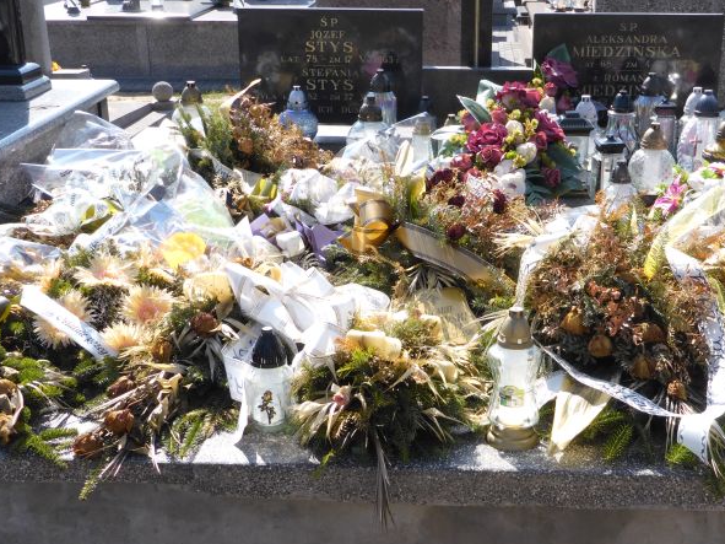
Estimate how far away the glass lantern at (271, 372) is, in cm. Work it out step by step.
Endpoints: (270, 327), (264, 431)
Real size ≈ 24.1 cm
Apparent size = √((270 - 264)² + (431 - 327)²) = 104 px
Focal length ≈ 1020 px
Distance = focal length × real size / apparent size = 1020 × 24.1 / 104 = 236.4 cm
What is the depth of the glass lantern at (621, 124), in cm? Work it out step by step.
Endpoints: (627, 91), (627, 149)
Real size ≈ 22.8 cm
Apparent size = 149 - 91 = 58 px
Distance = focal length × real size / apparent size = 1020 × 22.8 / 58 = 401.0 cm
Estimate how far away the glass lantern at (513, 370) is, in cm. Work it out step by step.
Endpoints: (515, 305), (513, 451)
Real size ≈ 31.5 cm
Apparent size = √((515 - 513)² + (451 - 305)²) = 146 px
Distance = focal length × real size / apparent size = 1020 × 31.5 / 146 = 220.1 cm
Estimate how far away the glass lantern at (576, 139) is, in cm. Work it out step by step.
Endpoints: (562, 114), (589, 174)
Real size ≈ 22.8 cm
Apparent size = √((589 - 562)² + (174 - 114)²) = 66 px
Distance = focal length × real size / apparent size = 1020 × 22.8 / 66 = 352.4 cm
